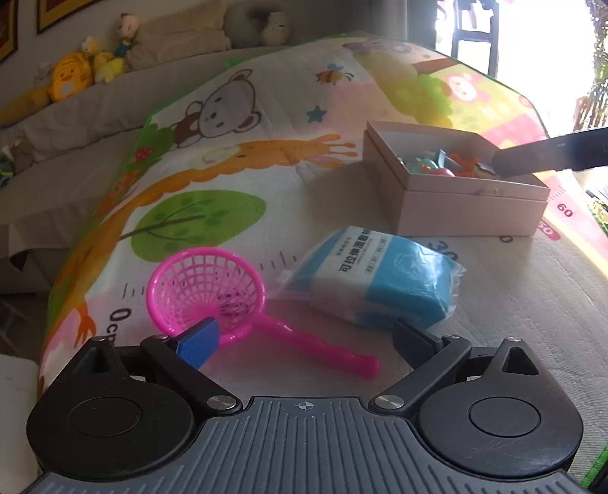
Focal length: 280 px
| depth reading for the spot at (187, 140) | 64.4 cm |
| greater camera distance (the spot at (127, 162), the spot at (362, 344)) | The spot at (127, 162) |
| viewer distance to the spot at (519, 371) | 7.1 cm |
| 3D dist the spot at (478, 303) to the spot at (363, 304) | 11.6 cm |
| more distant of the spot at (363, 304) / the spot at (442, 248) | The spot at (442, 248) |
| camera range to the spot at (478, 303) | 20.8 cm |
